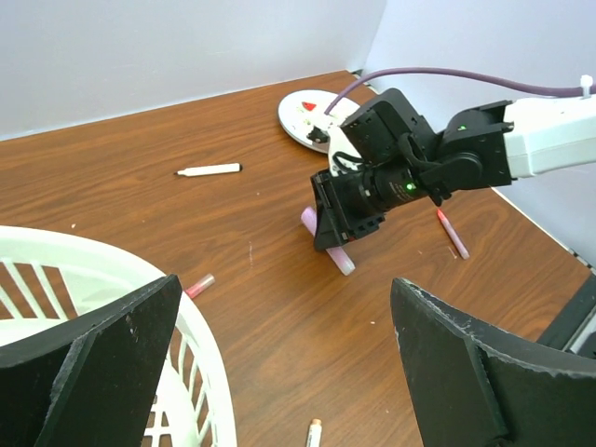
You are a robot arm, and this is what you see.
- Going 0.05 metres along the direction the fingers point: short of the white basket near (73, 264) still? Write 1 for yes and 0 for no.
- 1
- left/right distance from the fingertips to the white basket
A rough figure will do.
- 0.19 metres to the left
